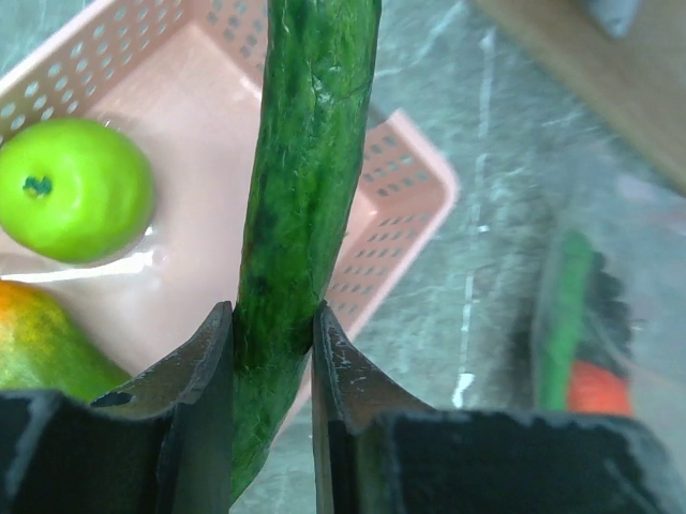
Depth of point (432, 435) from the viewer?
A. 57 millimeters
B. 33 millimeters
B
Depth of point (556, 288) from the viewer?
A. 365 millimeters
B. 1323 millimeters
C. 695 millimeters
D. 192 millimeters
A
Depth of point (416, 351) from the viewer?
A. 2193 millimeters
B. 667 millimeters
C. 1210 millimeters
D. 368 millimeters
D
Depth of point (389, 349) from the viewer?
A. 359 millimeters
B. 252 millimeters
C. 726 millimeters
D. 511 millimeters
A
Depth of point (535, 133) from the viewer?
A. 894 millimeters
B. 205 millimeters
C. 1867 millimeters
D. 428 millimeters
D
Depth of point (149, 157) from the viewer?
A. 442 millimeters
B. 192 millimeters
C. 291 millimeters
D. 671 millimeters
C
